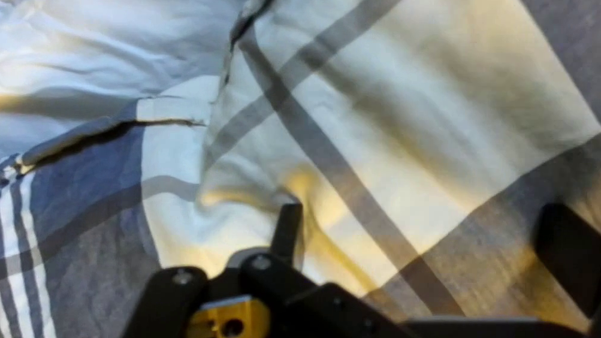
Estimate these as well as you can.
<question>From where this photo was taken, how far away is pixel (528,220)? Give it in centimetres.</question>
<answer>13.4 cm.</answer>
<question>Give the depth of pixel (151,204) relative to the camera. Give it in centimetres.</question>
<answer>It's 16.6 cm away.</answer>
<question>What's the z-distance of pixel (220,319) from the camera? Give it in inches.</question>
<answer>About 4.4 in.</answer>
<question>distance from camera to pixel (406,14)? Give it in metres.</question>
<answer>It's roughly 0.134 m from the lens.</answer>
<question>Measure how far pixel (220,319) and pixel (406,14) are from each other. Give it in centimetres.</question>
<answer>It's about 10.3 cm.</answer>
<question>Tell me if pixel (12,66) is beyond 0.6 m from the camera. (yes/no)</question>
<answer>no</answer>
